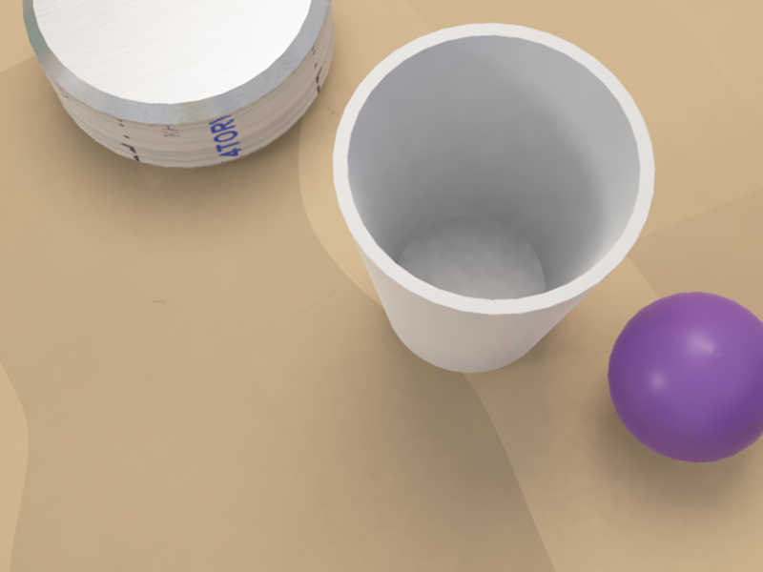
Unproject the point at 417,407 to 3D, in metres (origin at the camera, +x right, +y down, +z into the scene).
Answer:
(0.010, 0.033, 0.309)

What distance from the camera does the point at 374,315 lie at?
318 mm

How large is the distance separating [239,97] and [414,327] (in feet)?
0.266

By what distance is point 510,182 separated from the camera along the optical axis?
0.304 m

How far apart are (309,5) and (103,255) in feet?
0.297

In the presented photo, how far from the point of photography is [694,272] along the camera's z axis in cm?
32.2

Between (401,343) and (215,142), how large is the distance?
0.247ft

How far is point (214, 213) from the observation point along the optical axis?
1.079 feet

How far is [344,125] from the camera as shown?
0.810ft

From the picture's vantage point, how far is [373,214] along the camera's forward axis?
11.00 inches

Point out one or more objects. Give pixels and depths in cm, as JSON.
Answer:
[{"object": "cup", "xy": [489, 187], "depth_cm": 30.9}]

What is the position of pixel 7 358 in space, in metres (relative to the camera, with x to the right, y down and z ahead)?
(-0.102, 0.020, 0.315)

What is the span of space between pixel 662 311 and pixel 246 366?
0.366 feet

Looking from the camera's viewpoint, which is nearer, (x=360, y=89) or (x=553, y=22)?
(x=360, y=89)

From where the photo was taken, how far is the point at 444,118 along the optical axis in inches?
11.03

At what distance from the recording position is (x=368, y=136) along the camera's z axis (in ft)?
0.852

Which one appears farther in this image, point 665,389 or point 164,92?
point 164,92

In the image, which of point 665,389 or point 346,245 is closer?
point 665,389
